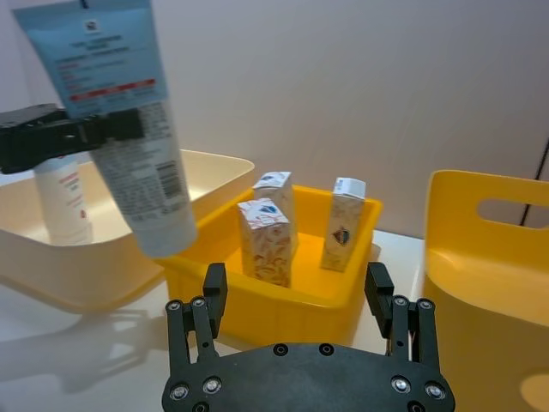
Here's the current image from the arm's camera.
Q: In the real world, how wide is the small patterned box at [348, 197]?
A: That'd be about 3.1 centimeters.
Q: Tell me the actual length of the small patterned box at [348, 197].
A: It's about 11.0 centimeters long.
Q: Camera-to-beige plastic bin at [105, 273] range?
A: Roughly 32.0 centimeters.
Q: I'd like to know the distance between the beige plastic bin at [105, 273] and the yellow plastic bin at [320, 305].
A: Around 20.9 centimeters.
